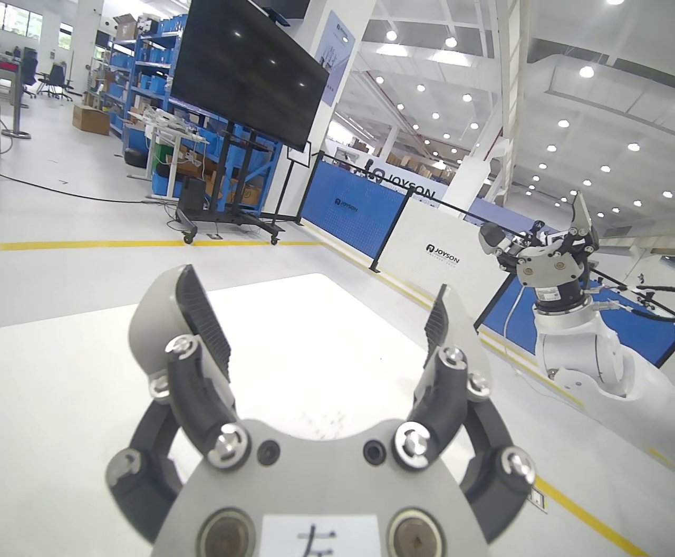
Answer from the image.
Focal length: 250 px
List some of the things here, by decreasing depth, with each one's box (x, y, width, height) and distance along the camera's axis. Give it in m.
1. cardboard box: [114, 14, 23, 27], 3.814 m
2. cardboard box: [72, 104, 38, 32], 3.736 m
3. blue barrier panel: [302, 161, 102, 97], 3.333 m
4. blue plastic bin: [149, 75, 18, 19], 3.182 m
5. white barrier panel: [378, 200, 130, 120], 2.934 m
6. blue wall poster: [315, 11, 39, 94], 2.790 m
7. cardboard box: [167, 145, 50, 33], 2.653 m
8. black TV stand: [176, 121, 108, 124], 2.646 m
9. blue plastic bin: [152, 171, 30, 26], 2.610 m
10. large black television: [171, 0, 157, 150], 1.705 m
11. white desk: [0, 275, 625, 282], 0.465 m

